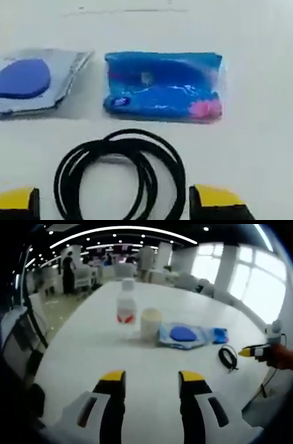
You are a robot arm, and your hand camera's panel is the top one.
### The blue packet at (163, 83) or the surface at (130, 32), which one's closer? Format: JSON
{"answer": "blue packet at (163, 83)"}

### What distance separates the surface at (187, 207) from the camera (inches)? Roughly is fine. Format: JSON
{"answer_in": 7}

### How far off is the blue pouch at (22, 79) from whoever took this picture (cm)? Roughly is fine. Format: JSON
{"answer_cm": 27}

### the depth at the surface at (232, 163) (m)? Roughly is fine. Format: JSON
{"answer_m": 0.19}

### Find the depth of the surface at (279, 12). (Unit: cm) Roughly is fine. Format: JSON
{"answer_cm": 39}

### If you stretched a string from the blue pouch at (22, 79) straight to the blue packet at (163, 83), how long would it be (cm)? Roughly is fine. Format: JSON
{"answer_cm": 19}

